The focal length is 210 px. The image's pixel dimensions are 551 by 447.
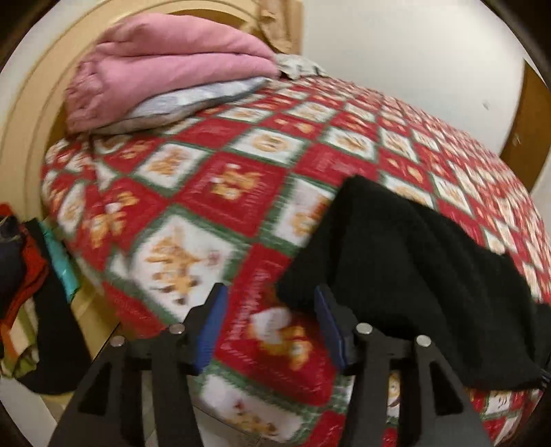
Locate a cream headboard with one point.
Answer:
(31,113)

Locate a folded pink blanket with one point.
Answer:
[165, 65]

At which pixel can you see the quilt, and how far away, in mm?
[214, 179], 212 mm

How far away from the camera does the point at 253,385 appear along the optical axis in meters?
0.11

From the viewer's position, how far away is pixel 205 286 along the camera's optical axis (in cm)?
15.1

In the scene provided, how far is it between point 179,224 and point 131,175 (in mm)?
118

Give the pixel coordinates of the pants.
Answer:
(413, 258)

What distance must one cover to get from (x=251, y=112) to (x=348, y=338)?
1.300 feet

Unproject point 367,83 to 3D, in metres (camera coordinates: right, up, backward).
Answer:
(0.918, 1.417, -1.442)

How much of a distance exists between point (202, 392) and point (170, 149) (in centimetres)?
28.0

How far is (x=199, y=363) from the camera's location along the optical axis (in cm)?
6.4

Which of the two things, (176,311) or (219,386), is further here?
(176,311)

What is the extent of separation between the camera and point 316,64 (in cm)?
92.6

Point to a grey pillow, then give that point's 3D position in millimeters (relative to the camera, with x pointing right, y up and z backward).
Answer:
(193,103), at (-134, 232, -303)

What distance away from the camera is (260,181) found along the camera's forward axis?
21.1 cm

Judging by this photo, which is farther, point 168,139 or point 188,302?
point 168,139

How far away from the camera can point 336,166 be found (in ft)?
0.78

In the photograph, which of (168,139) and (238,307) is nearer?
(238,307)

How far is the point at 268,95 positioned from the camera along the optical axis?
1.568ft

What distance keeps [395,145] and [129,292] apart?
0.47 meters

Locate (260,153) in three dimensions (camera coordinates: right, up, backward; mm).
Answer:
(-10, 99, -244)

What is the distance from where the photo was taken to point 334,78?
102.7 centimetres
